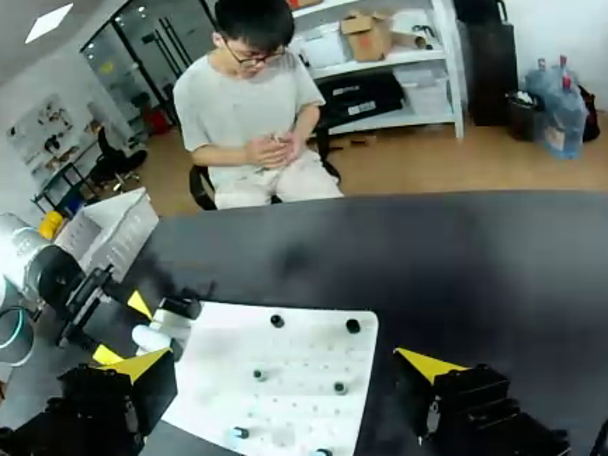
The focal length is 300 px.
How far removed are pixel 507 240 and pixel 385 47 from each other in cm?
157.6

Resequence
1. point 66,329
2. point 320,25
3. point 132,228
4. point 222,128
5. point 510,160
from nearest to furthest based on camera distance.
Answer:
point 66,329
point 132,228
point 222,128
point 510,160
point 320,25

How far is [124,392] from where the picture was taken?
0.210 feet

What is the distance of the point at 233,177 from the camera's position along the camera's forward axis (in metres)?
1.034

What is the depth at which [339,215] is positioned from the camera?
0.396 meters

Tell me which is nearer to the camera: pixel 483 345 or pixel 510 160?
pixel 483 345

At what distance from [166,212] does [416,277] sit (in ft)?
7.468

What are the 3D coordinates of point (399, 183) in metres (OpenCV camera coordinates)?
(0.516, -0.248, 1.547)

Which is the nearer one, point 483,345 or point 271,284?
point 483,345

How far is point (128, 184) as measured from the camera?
3187 mm

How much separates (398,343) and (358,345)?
36 millimetres

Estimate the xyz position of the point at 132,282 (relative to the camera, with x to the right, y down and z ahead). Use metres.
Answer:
(-0.306, 0.093, 0.463)

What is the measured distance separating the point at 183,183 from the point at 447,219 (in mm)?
2513

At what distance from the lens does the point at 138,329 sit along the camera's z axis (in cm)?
31.4

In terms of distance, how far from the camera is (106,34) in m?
3.132

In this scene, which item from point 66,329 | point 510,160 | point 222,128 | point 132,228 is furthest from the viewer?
point 510,160

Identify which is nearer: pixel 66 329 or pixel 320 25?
pixel 66 329

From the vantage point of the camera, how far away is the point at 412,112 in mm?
1783

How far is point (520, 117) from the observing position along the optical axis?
1362 millimetres

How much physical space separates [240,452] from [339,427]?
9.5 centimetres

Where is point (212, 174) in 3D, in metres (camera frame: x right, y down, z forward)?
(-0.345, -0.207, 1.088)

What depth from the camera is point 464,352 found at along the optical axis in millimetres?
216

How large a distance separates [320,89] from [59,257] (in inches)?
76.05
